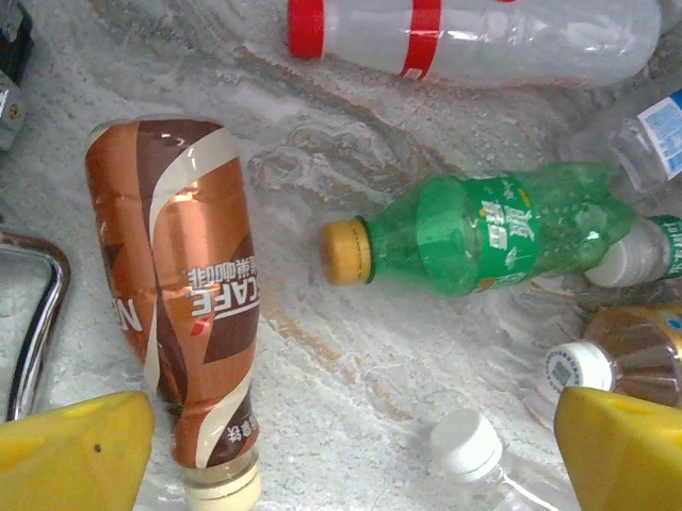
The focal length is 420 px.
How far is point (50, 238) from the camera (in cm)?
19.0
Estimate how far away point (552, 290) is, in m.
0.26
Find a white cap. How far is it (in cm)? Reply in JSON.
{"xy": [581, 367], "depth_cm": 21.1}
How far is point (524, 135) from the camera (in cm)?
26.8
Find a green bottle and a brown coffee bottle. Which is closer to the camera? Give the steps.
Green bottle: at (480, 229), depth ≈ 18.2 cm
Brown coffee bottle: at (181, 309), depth ≈ 15.1 cm
Depths: 15.1 < 18.2
Closer to the camera: brown coffee bottle
